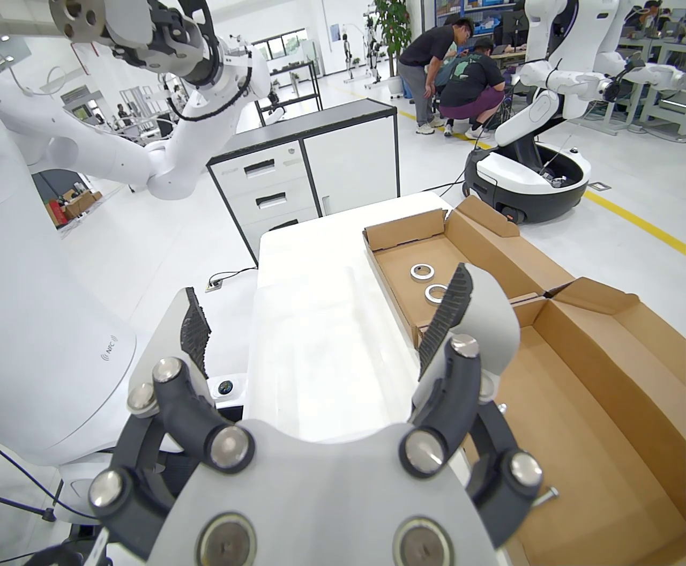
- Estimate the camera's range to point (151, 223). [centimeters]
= 295.1
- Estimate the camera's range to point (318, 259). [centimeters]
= 70.5
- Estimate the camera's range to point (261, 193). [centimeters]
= 105.2
